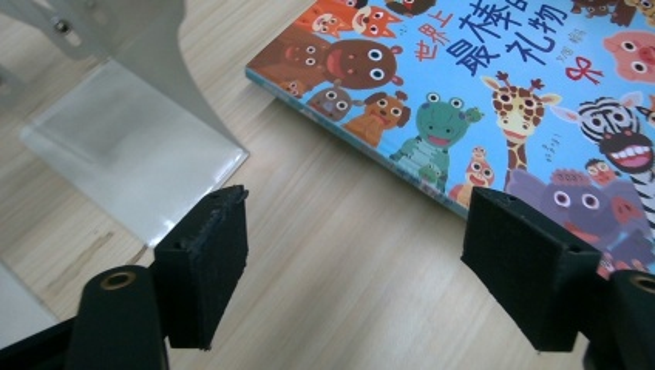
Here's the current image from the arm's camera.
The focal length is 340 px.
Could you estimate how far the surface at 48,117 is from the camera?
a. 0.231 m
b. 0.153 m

a. 0.231 m

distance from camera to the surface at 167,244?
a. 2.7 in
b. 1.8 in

a. 2.7 in

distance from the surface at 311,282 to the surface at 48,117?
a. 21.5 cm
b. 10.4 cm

a. 21.5 cm

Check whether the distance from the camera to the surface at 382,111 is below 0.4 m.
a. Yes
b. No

a. Yes

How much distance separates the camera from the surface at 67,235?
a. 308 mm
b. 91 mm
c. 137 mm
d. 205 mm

d. 205 mm

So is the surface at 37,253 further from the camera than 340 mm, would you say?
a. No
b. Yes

a. No

